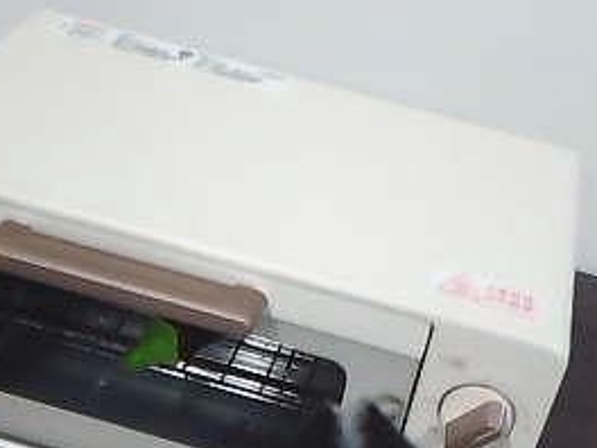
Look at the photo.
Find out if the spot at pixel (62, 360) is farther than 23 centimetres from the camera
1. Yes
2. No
1
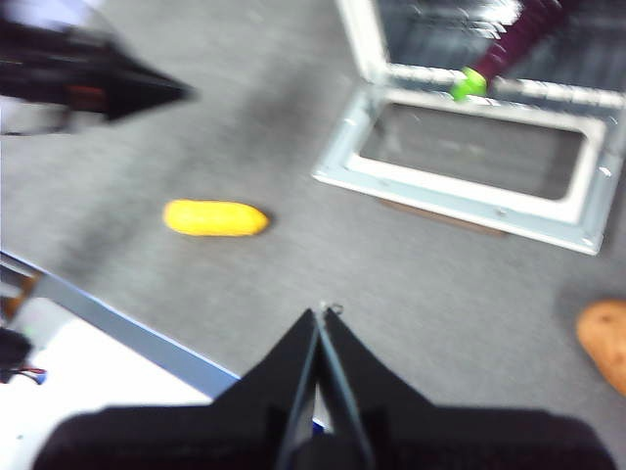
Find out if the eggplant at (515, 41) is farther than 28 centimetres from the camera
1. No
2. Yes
2
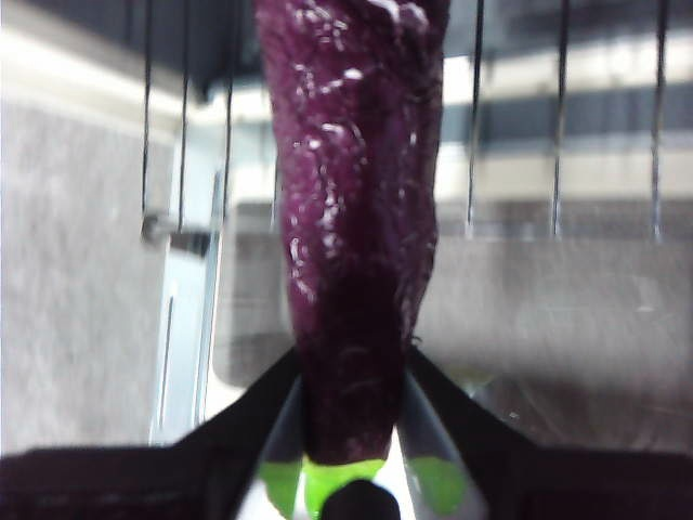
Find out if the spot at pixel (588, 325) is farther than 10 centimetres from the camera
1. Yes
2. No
1
